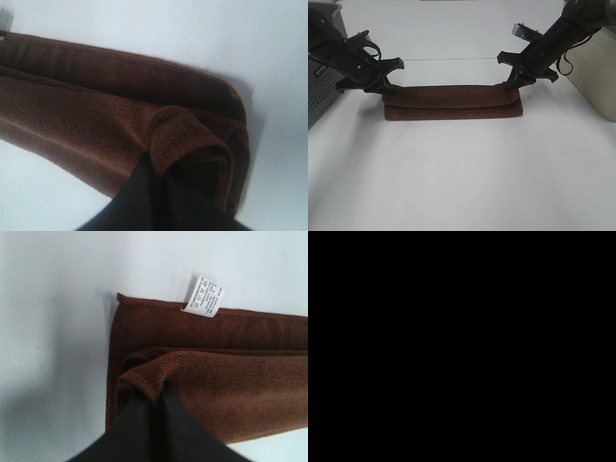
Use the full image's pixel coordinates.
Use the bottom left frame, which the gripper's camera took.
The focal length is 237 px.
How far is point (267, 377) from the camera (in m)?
0.161
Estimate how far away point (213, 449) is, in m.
0.065
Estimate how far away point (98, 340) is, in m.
0.165
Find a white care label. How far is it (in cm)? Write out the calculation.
Location: (204, 297)
Edges: (197, 314), (213, 282)
Span in the image = sqrt((213 - 197)^2 + (314 - 282)^2) = 36 px
True span: about 2.7 cm
Distance = focal length * true span / span in the image = 237 * 2.7 / 36 = 17.8 cm
